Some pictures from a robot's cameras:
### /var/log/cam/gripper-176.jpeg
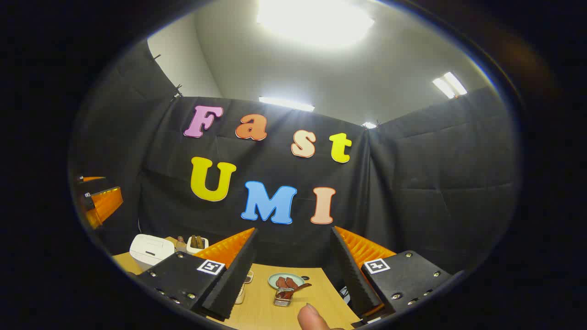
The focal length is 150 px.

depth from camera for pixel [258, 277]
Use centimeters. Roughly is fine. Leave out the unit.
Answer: 59
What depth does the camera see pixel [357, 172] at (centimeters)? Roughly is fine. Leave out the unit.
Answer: 107
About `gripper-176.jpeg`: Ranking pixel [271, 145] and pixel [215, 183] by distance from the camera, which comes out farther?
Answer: pixel [271, 145]
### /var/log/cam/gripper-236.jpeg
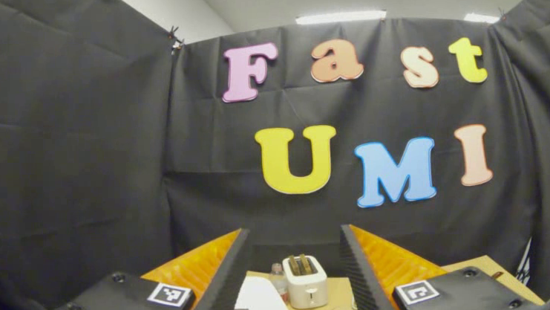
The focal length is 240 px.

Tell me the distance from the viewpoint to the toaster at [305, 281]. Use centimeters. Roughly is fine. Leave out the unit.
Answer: 70
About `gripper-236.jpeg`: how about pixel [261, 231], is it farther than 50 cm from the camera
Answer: Yes
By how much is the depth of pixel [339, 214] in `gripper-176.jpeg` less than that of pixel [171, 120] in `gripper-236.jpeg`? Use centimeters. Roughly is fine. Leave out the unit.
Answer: 31
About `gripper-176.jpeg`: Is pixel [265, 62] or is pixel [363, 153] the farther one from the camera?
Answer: pixel [265, 62]
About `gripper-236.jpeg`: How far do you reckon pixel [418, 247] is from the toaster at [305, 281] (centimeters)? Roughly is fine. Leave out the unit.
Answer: 59
